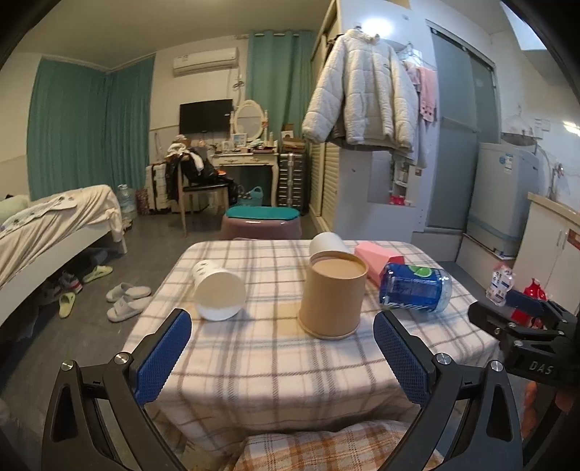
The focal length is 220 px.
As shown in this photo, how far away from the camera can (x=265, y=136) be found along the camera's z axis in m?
2.464

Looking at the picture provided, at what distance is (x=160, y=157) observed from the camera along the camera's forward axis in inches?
103.25

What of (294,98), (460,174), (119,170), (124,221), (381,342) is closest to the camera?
(381,342)

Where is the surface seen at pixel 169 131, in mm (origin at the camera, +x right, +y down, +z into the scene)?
(-1543, -1594, 2474)

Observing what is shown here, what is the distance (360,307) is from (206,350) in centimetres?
19.6

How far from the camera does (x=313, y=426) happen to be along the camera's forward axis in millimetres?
207

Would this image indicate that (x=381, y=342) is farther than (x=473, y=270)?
No

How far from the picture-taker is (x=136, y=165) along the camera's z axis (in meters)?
2.666

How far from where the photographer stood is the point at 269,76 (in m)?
2.186

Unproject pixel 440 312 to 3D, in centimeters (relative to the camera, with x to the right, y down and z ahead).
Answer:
(26.2, 10.6, 28.7)

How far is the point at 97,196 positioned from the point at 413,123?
2.022 meters

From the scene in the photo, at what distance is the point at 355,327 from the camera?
270 mm

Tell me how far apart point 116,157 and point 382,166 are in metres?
3.654

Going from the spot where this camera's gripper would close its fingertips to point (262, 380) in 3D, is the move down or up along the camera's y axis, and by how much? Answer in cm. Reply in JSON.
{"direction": "down", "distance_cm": 10.3}

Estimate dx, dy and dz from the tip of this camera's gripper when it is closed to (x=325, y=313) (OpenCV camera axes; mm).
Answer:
(51, 42, 120)

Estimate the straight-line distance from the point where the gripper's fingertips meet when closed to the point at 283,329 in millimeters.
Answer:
162

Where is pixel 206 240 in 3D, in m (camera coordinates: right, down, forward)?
(-0.648, -0.069, 1.857)

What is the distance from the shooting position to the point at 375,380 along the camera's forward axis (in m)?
0.196

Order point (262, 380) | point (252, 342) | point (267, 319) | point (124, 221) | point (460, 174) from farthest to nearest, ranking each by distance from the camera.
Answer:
point (124, 221), point (460, 174), point (267, 319), point (252, 342), point (262, 380)

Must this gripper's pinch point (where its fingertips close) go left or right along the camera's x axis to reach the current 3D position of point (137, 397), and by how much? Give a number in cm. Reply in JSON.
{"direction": "left", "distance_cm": 4.9}

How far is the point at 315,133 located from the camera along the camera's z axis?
3.081 feet

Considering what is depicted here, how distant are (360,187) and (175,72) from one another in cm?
290.1

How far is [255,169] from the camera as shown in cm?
252.7

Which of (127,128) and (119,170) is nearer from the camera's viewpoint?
(127,128)

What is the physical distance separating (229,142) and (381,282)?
2641 mm

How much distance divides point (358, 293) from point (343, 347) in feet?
0.230
